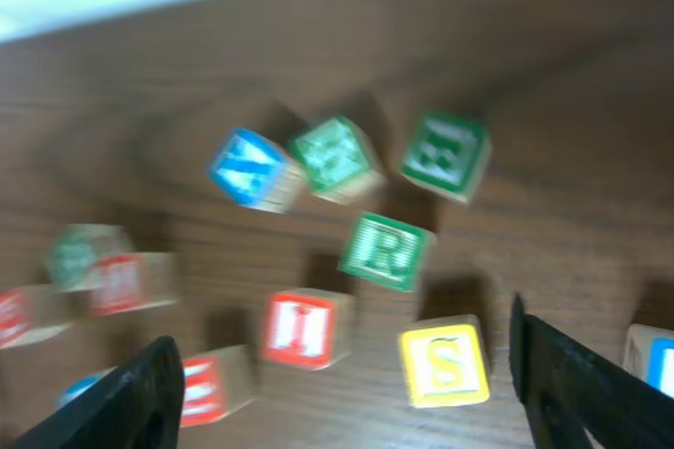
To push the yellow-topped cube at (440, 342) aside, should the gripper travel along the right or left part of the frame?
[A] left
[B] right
B

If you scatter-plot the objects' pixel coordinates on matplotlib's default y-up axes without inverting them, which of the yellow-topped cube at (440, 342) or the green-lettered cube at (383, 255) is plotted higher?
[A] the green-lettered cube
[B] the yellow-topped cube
B

